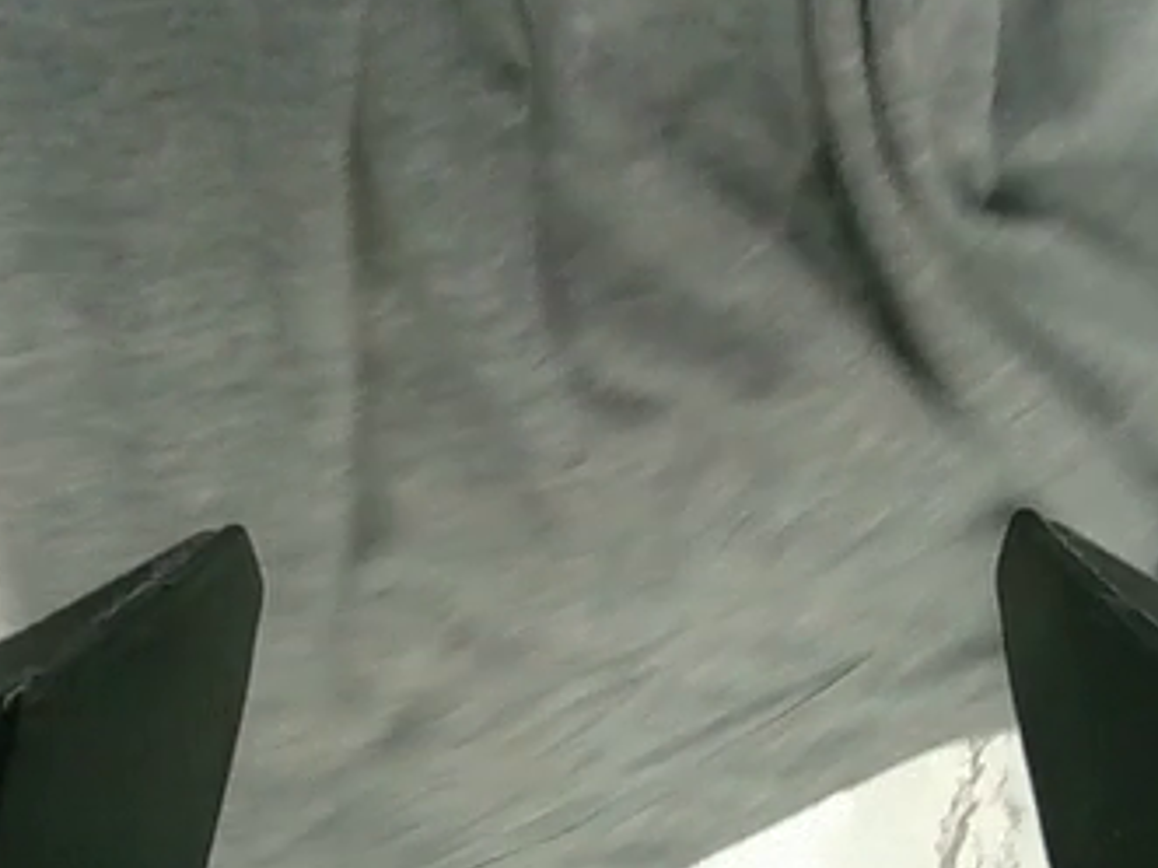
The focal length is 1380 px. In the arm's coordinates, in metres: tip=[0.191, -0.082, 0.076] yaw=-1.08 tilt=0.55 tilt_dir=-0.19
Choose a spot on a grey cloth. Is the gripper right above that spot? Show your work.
Grey cloth: at (565, 61)
Going straight down, the gripper lands at: (456, 325)
Error right in the image ≈ 0.017 m
Error up in the image ≈ 0.038 m
Image right, in the arm's axes = (cos(yaw), sin(yaw)) = (cos(-1.08), sin(-1.08)) = (0.471, -0.882)
Image up, in the arm's axes = (-sin(yaw), cos(yaw)) = (0.882, 0.471)
Move = error right × image right + error up × image up = 0.017 × (0.471, -0.882) + 0.038 × (0.882, 0.471) = (0.042, 0.003) m
New position = tip + move = (0.191, -0.082) + (0.042, 0.003) = (0.233, -0.079) m
Distance to move = √(0.042² + 0.003²) = 0.042 m
Lined up (within 0.02 m)? 0.042 ≥ 0.02, so no
